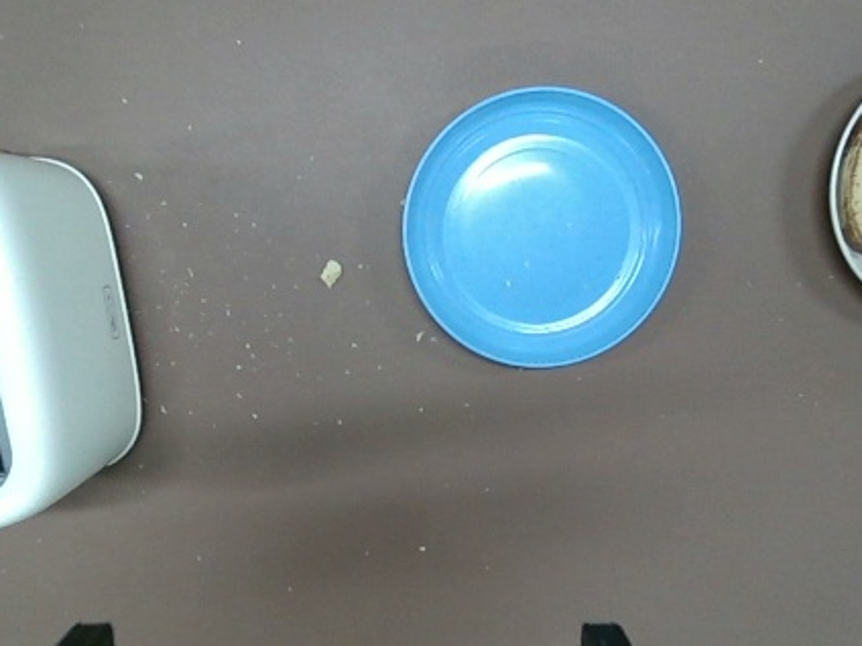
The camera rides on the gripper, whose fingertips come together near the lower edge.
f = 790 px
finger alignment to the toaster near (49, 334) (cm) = left by 19 / up by 4
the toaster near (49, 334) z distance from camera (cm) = 45
